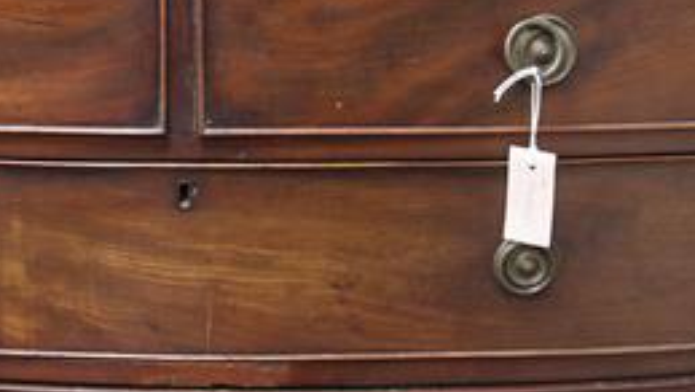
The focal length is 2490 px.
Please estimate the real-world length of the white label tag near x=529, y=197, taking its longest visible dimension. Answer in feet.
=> 0.2
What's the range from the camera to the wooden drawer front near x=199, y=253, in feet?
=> 6.1
